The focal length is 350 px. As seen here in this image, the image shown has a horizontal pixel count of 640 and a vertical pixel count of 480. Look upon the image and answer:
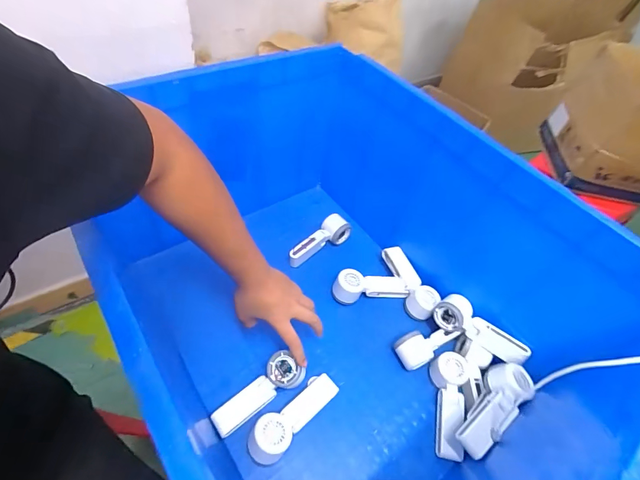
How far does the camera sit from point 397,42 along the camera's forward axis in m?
1.47

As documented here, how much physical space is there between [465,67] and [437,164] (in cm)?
136.0

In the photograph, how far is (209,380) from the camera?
59.9 cm

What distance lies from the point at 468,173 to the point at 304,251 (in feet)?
1.17

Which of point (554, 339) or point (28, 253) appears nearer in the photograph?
point (554, 339)

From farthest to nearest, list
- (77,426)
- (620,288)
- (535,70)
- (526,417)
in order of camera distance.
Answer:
(535,70)
(526,417)
(620,288)
(77,426)

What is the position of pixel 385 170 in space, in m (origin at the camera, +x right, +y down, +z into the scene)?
(0.148, -0.158, 0.785)

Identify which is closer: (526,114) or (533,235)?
(533,235)

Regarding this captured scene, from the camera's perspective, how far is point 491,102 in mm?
1675

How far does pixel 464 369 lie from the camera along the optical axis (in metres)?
0.62

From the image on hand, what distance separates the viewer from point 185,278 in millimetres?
708

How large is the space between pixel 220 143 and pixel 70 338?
81.5cm

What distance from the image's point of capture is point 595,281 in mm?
482

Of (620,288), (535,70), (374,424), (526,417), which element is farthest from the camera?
(535,70)

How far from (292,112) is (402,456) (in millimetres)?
670

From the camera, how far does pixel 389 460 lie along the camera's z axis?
557 mm

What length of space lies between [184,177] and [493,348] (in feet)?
1.94

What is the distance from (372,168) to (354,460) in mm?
582

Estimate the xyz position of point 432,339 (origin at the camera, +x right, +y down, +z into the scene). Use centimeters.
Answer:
(21.6, 18.9, 66.1)

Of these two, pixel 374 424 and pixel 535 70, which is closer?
pixel 374 424

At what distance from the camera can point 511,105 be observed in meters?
1.62

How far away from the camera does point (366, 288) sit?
2.339 ft

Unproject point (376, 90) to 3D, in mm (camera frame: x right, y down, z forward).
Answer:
(104, -276, 637)
